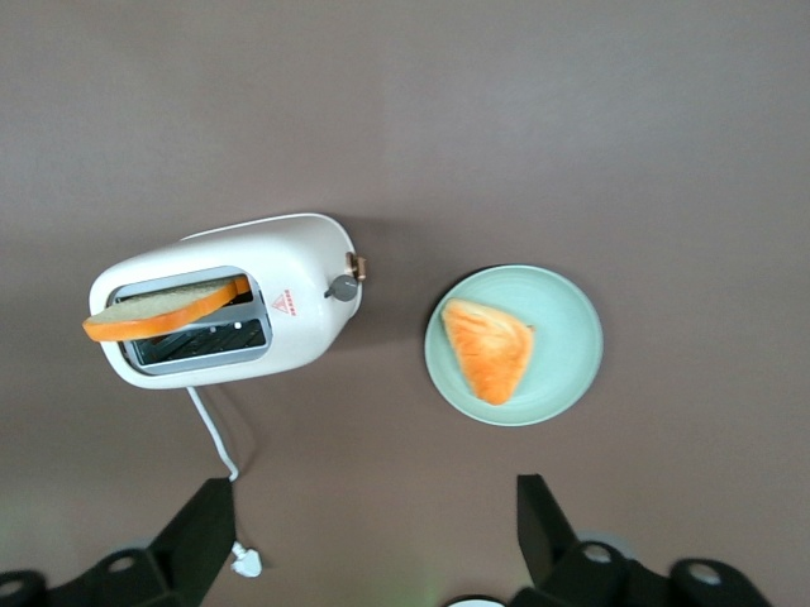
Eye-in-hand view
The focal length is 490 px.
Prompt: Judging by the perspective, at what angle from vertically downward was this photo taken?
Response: 17 degrees

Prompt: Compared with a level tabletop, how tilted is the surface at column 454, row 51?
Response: 0 degrees

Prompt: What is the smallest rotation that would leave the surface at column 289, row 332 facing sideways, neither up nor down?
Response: 87 degrees

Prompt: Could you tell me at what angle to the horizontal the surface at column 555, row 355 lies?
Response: 5 degrees

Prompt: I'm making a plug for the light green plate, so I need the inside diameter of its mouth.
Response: 18.9 cm

